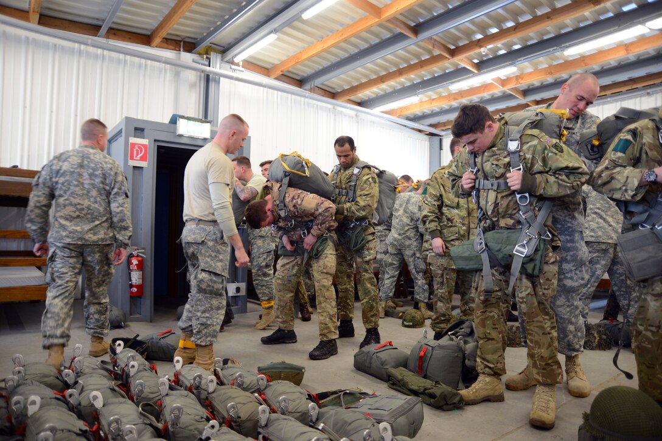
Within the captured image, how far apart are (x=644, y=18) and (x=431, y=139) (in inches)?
279

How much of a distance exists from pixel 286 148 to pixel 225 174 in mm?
6792

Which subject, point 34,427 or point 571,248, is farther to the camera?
point 571,248

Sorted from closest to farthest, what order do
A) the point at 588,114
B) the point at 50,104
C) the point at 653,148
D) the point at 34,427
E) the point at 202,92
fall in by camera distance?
the point at 34,427 → the point at 653,148 → the point at 588,114 → the point at 50,104 → the point at 202,92

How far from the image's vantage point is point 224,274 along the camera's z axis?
3.21 meters

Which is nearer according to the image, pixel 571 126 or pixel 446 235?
pixel 571 126

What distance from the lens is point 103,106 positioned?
7336 millimetres

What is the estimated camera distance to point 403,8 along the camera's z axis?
6320 millimetres

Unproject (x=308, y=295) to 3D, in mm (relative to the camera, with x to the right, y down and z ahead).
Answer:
(-327, 1112, 6367)

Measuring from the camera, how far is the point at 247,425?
2.01 meters

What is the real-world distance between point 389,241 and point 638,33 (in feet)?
16.9

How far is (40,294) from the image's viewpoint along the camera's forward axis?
4.47 metres

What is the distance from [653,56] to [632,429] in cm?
915

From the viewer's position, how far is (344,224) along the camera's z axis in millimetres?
4152

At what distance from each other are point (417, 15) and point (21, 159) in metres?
6.65

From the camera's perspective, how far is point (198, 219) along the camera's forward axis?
10.6 feet

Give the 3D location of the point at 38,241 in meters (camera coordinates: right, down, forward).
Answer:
(-2.31, 0.16, 3.41)

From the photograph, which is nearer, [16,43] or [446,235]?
[446,235]

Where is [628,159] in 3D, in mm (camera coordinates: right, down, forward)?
(1574, -325, 2283)

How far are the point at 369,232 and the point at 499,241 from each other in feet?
5.67

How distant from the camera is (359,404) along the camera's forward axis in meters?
2.28

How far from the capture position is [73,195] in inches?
136

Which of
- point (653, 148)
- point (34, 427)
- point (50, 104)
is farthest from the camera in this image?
point (50, 104)
